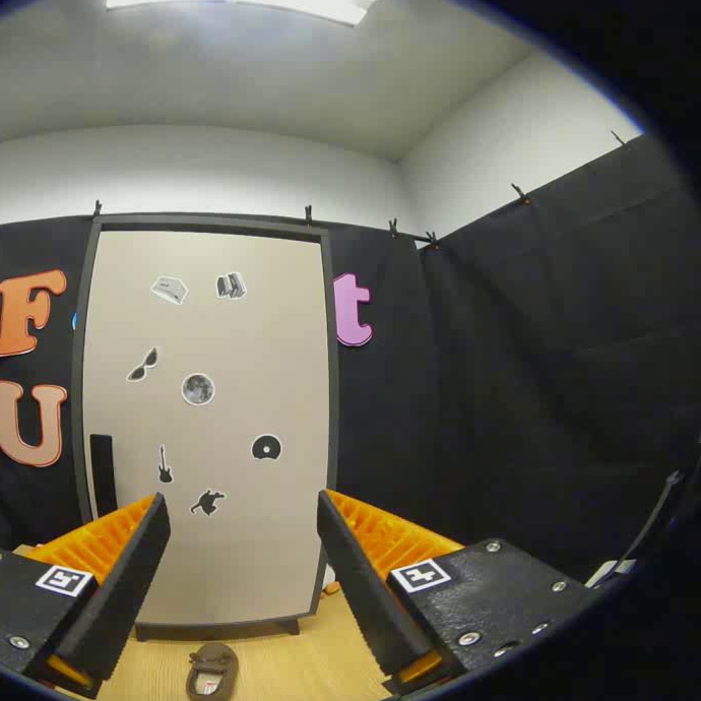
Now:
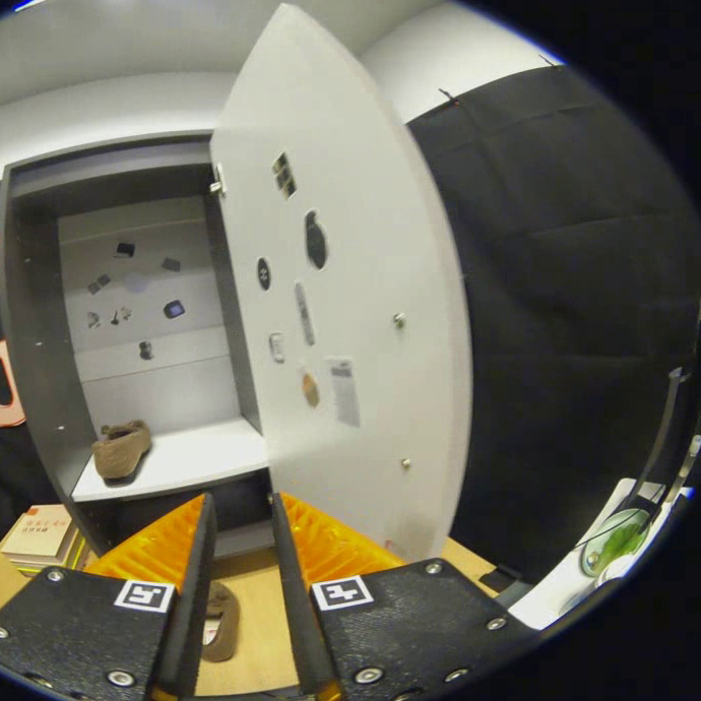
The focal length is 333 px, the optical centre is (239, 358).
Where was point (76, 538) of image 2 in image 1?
hidden
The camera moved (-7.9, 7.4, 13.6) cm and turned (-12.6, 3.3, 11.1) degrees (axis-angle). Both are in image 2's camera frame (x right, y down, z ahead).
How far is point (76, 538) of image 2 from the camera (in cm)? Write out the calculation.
Same point in image 1: hidden, so can't triangulate
Estimated depth ≈ 58.2 cm
